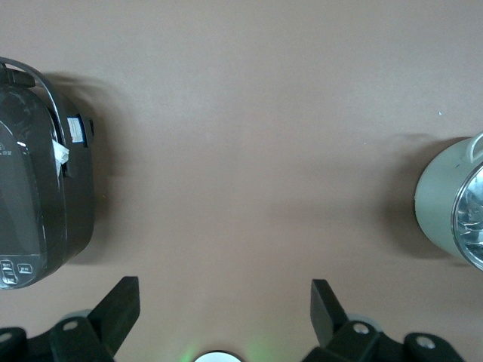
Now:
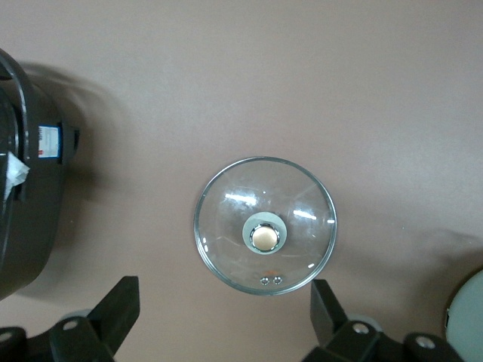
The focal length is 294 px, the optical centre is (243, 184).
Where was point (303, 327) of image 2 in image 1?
[306, 237]
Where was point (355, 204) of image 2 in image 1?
[325, 129]
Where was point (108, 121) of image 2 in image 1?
[113, 107]
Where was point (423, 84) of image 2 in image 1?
[359, 18]
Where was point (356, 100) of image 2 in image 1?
[308, 44]
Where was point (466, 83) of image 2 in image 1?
[393, 10]
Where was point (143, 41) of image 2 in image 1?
[125, 34]
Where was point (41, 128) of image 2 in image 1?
[67, 119]
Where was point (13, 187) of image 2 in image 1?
[61, 165]
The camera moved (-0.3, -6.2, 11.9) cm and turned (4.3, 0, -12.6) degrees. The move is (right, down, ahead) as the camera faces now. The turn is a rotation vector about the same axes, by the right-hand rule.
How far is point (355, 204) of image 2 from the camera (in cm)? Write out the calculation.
Same point in image 1: (325, 129)
Lens distortion: small
Without the rotation = (325, 129) rotated by (-4.3, 0, 12.6) degrees = (332, 170)
Parallax in y = 170 − 204 = -34 px
Pixels from centre = 170 − 184 = -14 px
Depth = (focal length × move down − pixels from centre × move ahead) ÷ parallax = (294 × (-6.2) − (-14) × 11.9) ÷ (-34) = (-1822.8 − (-166.6)) ÷ (-34) = -1656.2 ÷ (-34) = 48.7 cm
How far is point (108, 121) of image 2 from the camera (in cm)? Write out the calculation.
Same point in image 1: (113, 107)
Lens distortion: small
Without the rotation = (113, 107) rotated by (-4.3, 0, 12.6) degrees = (133, 104)
Parallax in x = 133 − 108 = 25 px
Pixels from centre = 133 − 243 = -110 px
Depth = (focal length × move right − pixels from centre × move ahead) ÷ parallax = (294 × (-0.3) − (-110) × 11.9) ÷ 25 = (-88.2 − (-1309)) ÷ 25 = 1220.8 ÷ 25 = 48.8 cm
